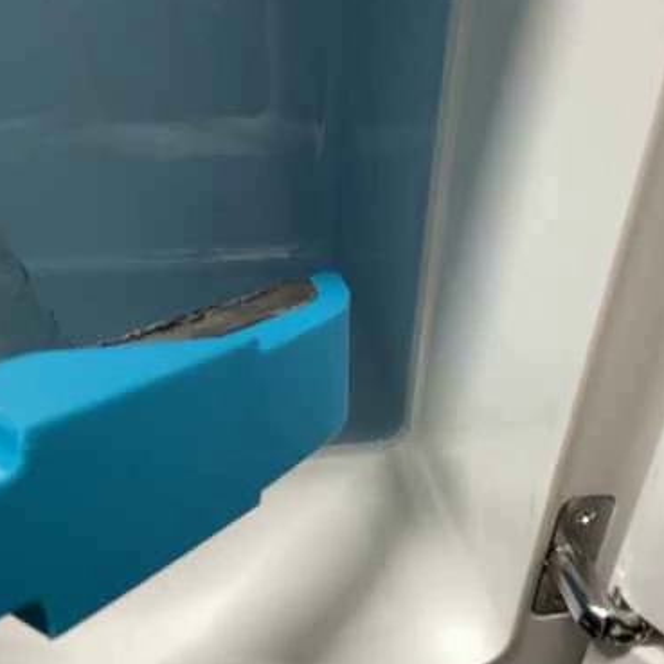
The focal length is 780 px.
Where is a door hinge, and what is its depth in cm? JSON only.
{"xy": [565, 589], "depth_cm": 16.0}
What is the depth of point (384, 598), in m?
0.194
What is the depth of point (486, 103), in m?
0.159
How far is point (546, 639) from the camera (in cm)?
17.9
